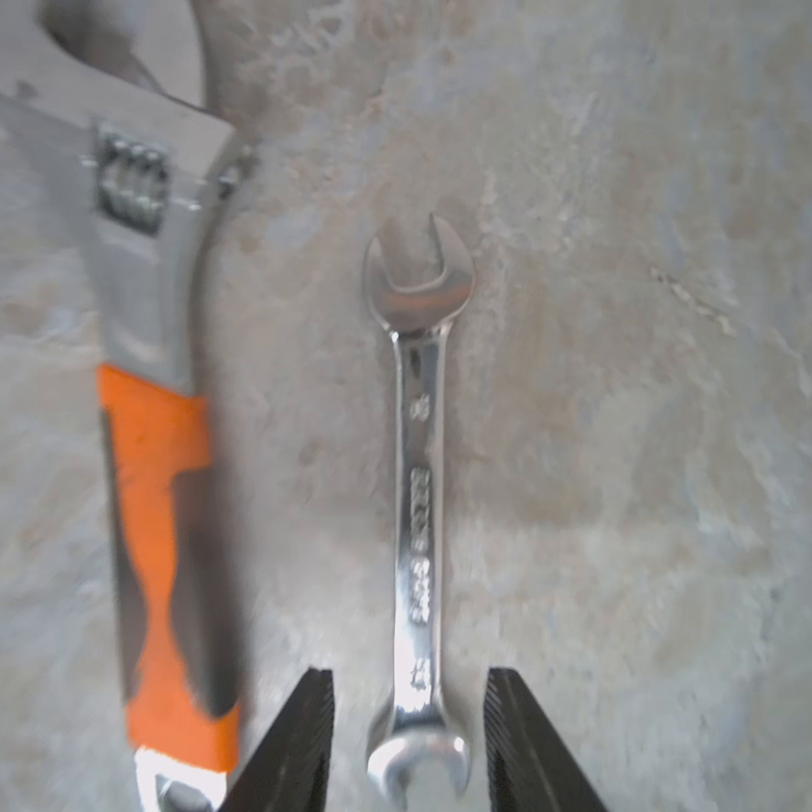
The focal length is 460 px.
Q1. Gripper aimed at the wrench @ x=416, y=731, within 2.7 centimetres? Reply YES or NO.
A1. NO

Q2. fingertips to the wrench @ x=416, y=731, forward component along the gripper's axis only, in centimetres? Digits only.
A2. 1.8

